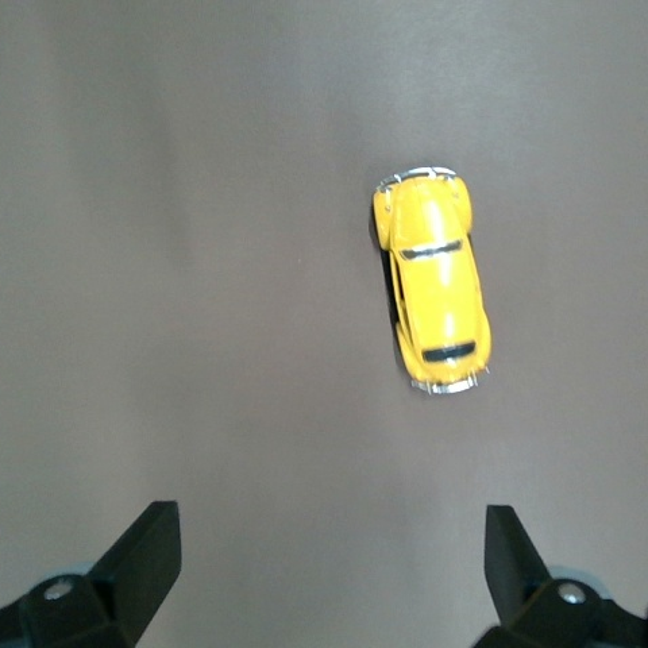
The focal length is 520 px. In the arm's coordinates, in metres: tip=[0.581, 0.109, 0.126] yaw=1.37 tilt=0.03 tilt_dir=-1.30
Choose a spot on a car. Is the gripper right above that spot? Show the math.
Car: pixel (424, 216)
Going straight down, the gripper lands at: (354, 407)
Gap right in the image ≈ 0.035 m
Gap up in the image ≈ 0.099 m
Image right, in the arm's axes = (cos(yaw), sin(yaw)) = (cos(1.37), sin(1.37)) = (0.199, 0.980)
Image up, in the arm's axes = (-sin(yaw), cos(yaw)) = (-0.980, 0.199)
Move = gap right × image right + gap up × image up = 0.035 × (0.199, 0.980) + 0.099 × (-0.980, 0.199) = (-0.090, 0.054) m
Goal = tip + move = (0.581, 0.109) + (-0.090, 0.054) = (0.491, 0.163) m
Distance to move = √((-0.090)² + 0.054²) = 0.105 m
Lined up (within 0.02 m)? 0.105 ≥ 0.02, so no
